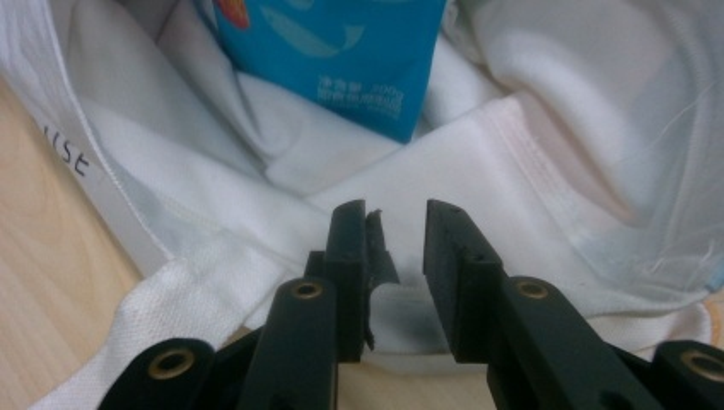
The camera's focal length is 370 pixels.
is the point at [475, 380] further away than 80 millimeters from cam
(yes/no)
yes
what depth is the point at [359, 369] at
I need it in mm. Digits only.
125
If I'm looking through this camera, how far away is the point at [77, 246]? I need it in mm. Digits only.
146
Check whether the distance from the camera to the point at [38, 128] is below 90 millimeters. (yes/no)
no
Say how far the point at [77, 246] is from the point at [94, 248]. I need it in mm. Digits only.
7
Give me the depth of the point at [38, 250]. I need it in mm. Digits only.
145
